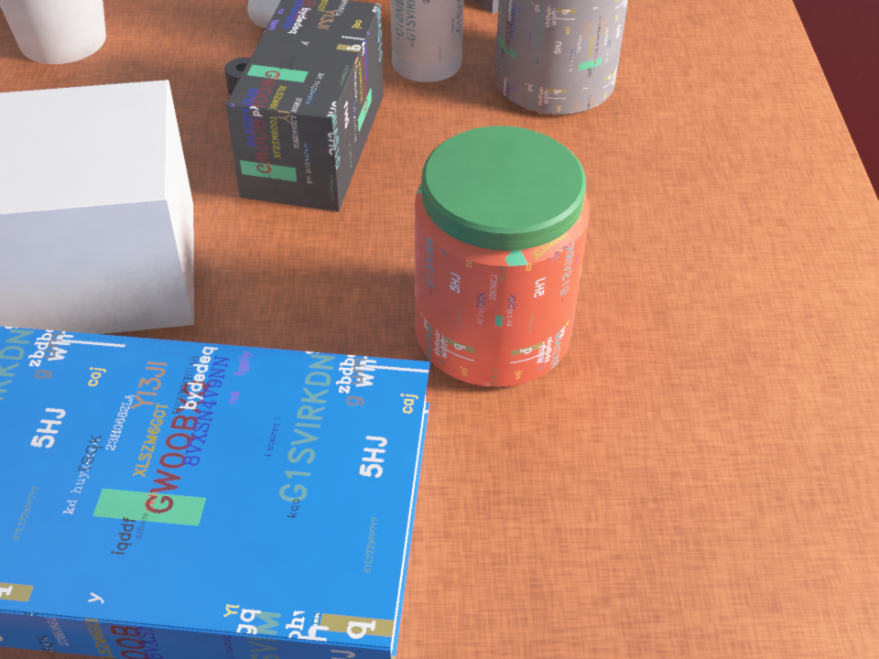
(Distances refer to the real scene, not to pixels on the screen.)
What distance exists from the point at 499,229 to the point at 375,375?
0.104m

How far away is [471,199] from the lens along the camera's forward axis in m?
0.550

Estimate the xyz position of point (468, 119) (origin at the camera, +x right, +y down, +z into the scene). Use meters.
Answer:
(0.020, -0.145, 0.783)

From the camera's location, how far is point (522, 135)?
0.584m

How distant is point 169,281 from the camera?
24.52 inches

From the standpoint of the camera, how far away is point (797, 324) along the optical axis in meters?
0.658

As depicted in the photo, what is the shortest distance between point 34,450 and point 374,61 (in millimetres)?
348

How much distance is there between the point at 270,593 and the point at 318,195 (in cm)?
29.1

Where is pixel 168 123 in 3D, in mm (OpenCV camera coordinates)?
(-149, -113, 623)

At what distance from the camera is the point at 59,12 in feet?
2.581

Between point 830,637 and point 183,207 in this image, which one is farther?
point 183,207

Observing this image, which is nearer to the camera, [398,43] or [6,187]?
[6,187]

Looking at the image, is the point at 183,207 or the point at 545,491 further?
the point at 183,207

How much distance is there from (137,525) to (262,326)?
16.4 centimetres

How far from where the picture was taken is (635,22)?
2.841 feet

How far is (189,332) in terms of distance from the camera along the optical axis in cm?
64.8

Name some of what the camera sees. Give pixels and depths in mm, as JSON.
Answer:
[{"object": "box", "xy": [307, 102], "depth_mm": 671}]

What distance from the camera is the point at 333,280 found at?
0.677m
